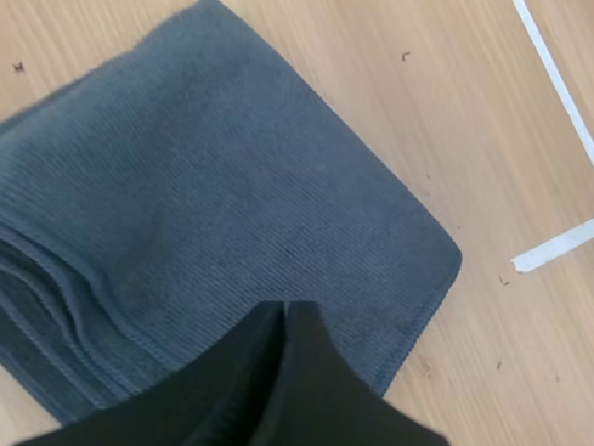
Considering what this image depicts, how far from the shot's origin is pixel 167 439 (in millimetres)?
60

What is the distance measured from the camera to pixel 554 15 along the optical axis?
358 mm

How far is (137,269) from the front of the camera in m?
0.194

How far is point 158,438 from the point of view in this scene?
0.060m

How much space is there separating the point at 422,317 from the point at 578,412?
14.4 cm

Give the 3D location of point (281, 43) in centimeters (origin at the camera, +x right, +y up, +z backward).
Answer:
(-0.9, 10.4, -27.1)

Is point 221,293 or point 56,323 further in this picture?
point 221,293

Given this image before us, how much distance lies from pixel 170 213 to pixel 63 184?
42mm

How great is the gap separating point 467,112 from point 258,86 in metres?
0.153

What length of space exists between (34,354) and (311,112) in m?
0.157

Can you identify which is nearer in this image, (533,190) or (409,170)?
(409,170)

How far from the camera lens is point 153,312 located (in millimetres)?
195

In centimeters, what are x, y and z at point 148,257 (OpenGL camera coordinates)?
(-5.9, -1.4, -19.7)

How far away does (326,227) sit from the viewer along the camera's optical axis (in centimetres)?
22.5

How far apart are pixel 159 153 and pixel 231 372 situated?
0.137 metres

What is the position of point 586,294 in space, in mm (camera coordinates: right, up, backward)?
(193, -48, -301)

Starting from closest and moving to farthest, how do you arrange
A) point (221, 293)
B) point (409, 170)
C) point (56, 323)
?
point (56, 323) → point (221, 293) → point (409, 170)

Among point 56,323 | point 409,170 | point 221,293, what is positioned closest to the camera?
point 56,323

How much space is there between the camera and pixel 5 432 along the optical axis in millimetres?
194

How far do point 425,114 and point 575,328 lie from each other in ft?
0.551

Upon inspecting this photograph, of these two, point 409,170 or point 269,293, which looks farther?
point 409,170

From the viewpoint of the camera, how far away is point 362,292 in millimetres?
222

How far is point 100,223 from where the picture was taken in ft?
0.603
